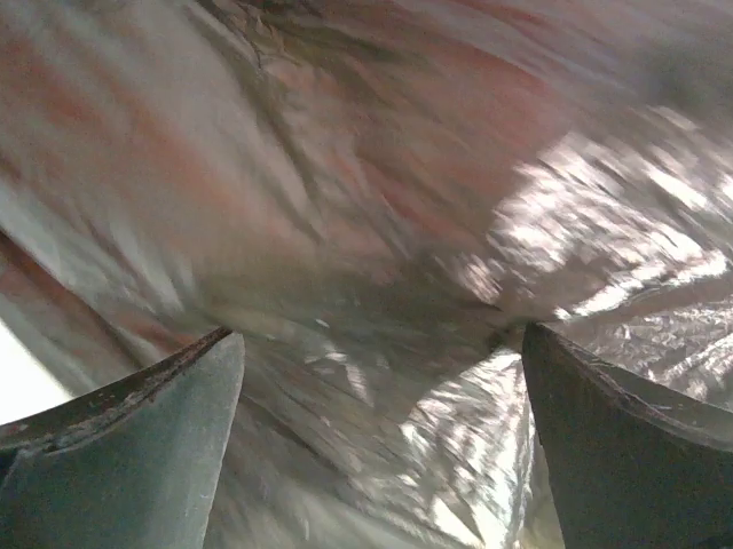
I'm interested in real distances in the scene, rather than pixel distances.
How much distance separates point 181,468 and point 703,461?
0.309 feet

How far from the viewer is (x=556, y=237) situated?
5.35 inches

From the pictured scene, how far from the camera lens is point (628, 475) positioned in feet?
0.27

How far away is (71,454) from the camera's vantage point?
0.226 feet

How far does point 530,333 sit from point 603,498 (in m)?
0.05

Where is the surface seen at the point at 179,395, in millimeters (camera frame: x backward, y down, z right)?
(-103, 25, -39)

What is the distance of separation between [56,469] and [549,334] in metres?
0.11

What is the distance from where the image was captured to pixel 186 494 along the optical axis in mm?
106

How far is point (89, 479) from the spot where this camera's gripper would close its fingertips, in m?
0.09

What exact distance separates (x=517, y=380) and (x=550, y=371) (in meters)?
0.03

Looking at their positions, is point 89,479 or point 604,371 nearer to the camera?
point 89,479

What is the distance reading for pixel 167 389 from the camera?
99mm

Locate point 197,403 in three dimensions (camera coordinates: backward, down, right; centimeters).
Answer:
(-11.3, 2.9, -3.8)

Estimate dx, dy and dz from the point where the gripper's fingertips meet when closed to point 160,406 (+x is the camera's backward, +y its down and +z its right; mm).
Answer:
(54, 7, -44)

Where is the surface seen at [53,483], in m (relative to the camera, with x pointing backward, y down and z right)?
(-0.065, 0.027, -0.041)

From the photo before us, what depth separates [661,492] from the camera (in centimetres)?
7.2

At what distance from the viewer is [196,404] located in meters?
0.11

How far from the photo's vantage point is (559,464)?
113 millimetres

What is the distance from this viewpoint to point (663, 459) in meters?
0.07

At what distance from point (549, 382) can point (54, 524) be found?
10.3cm

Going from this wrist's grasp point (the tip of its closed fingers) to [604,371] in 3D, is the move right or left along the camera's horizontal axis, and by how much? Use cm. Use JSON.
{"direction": "right", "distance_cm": 4.5}
